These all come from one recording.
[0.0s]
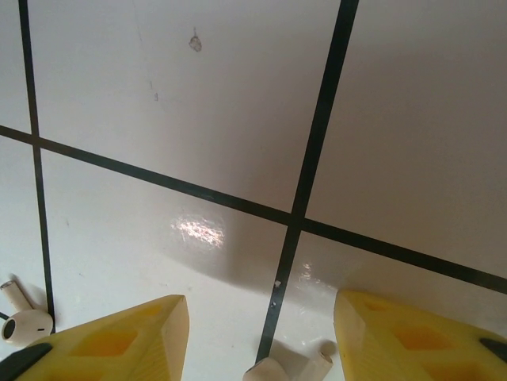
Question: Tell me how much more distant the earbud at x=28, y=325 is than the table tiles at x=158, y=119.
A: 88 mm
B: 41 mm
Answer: B

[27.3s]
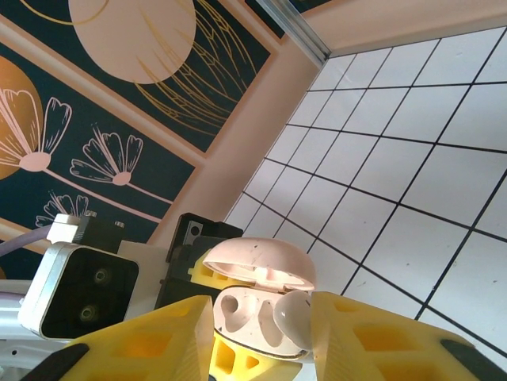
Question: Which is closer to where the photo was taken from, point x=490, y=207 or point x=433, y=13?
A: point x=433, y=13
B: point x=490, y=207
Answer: B

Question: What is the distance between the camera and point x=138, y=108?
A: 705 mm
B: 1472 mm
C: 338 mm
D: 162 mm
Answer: A

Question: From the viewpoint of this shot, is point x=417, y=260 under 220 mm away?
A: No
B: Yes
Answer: A

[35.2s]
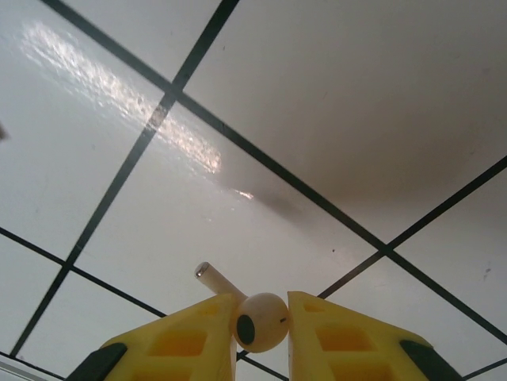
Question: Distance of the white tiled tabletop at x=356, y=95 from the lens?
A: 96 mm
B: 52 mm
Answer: A

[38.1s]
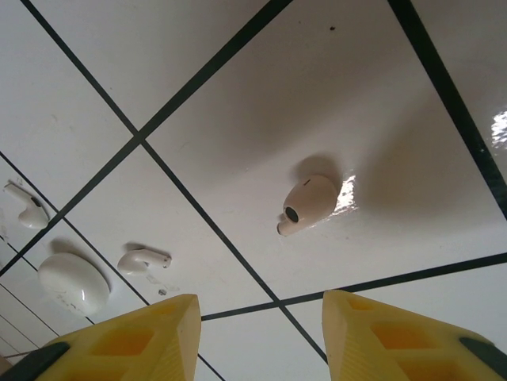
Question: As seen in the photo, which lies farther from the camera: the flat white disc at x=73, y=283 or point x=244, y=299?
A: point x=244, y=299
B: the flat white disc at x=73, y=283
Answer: B

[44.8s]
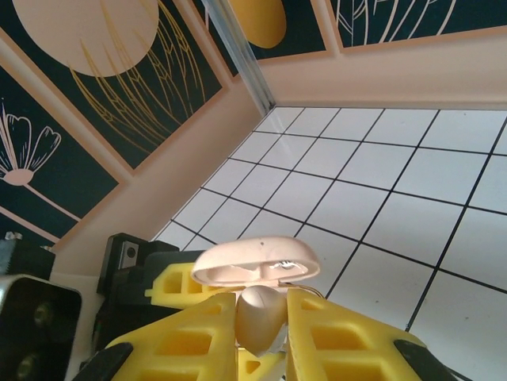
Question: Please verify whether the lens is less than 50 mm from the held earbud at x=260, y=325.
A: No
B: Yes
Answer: A

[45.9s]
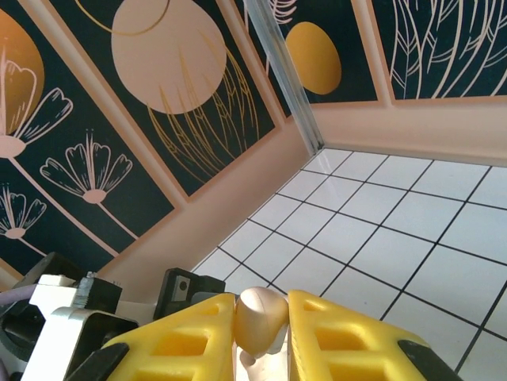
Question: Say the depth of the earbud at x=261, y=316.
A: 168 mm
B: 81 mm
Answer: B

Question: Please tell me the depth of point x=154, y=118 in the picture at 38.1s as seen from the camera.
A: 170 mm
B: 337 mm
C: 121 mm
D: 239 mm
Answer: C

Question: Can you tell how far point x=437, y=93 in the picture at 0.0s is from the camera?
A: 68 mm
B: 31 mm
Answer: A

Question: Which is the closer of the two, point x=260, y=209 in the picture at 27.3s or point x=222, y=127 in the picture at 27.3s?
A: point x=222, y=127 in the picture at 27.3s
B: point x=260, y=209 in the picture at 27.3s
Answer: B

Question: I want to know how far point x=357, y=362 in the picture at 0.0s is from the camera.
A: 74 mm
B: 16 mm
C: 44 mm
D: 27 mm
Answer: A

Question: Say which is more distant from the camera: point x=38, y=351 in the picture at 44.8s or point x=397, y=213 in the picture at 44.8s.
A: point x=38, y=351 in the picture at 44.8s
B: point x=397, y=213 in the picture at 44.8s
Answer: B

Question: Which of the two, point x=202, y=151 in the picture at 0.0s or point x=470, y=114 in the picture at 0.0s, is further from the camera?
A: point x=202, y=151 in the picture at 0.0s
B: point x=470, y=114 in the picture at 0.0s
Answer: A

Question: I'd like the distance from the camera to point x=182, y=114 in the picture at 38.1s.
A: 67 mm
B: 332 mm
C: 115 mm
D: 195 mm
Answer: C

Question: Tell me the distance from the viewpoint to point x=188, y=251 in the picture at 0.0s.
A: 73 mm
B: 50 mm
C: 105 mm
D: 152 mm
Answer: C

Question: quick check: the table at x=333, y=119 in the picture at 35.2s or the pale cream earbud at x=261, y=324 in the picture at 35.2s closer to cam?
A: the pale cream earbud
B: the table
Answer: A

